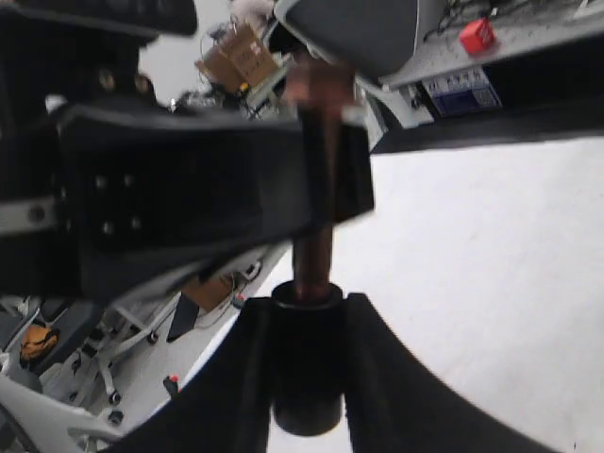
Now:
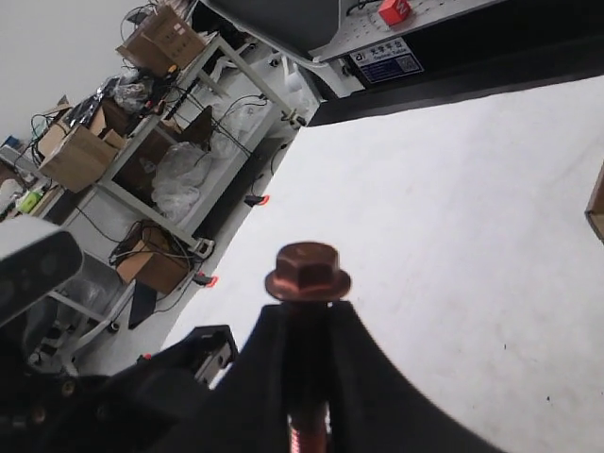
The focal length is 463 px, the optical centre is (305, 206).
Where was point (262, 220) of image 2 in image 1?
hidden
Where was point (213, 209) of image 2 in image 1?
hidden
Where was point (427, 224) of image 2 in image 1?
[493, 275]
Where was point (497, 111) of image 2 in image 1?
[588, 157]
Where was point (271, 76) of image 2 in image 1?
hidden
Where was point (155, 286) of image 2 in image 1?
[198, 301]
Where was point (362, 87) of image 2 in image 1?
[433, 119]
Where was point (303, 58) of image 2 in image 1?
[372, 86]
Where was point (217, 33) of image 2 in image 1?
[291, 56]
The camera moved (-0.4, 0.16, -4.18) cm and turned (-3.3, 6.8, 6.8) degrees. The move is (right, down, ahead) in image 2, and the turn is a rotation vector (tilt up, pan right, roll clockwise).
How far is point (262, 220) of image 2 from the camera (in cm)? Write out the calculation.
Match in image 1: hidden, so can't triangulate
Estimated depth ≈ 68.8 cm
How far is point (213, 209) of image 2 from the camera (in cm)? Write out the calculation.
Match in image 1: hidden, so can't triangulate
Estimated depth ≈ 220.7 cm
